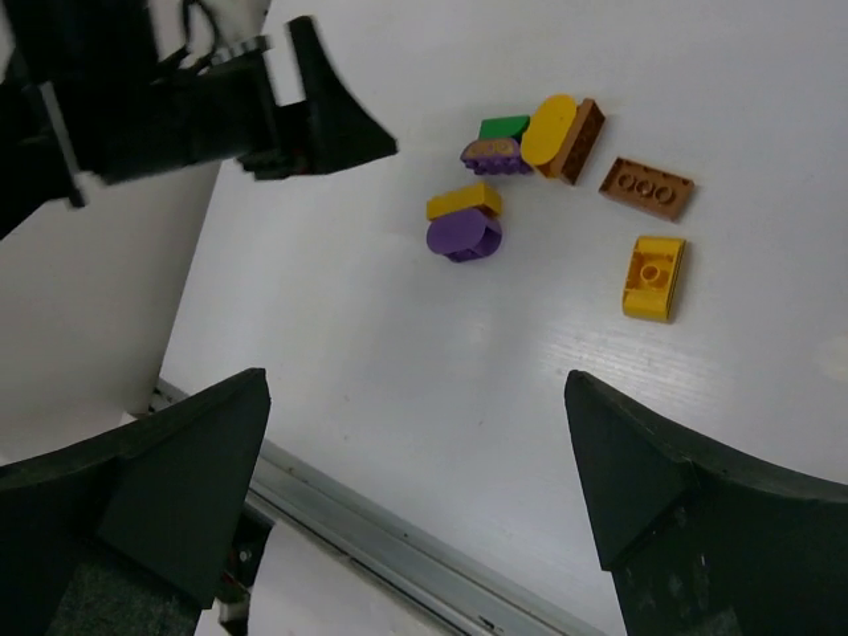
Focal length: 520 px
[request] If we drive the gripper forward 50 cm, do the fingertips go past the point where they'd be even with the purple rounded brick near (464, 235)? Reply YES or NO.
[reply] YES
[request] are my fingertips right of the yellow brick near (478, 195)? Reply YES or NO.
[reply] NO
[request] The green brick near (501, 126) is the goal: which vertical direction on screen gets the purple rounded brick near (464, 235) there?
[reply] Up
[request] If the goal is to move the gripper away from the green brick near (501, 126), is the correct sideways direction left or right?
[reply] Left
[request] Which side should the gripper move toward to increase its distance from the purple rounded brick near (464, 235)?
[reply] Left
